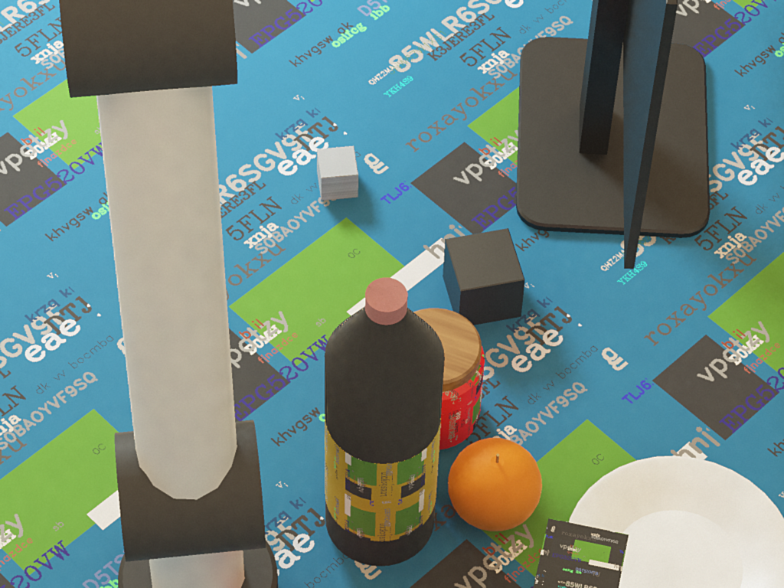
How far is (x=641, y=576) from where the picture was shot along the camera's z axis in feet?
6.550

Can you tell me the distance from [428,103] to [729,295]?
0.332 meters

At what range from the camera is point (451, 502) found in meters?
2.037

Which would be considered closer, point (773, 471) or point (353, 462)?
point (353, 462)

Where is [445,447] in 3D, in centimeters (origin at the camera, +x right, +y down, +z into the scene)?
(4.4, 12.6, 205.8)

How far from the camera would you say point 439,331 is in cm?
201.3

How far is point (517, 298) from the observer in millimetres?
2121

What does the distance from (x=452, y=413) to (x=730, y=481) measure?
233 millimetres

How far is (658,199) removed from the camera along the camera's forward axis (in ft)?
7.248

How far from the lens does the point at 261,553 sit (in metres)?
1.967

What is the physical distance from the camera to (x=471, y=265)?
6.914 ft

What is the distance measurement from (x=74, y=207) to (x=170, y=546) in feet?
1.565

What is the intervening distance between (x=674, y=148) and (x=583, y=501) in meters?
0.386

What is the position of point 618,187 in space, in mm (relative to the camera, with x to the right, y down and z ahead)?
(199, -93, 2216)

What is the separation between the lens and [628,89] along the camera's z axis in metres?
2.049

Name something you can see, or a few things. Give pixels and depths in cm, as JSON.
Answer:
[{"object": "bottle", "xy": [382, 429], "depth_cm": 183.7}, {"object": "cube", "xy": [337, 173], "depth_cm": 219.1}]

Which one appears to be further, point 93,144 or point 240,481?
point 93,144

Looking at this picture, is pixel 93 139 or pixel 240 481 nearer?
pixel 240 481
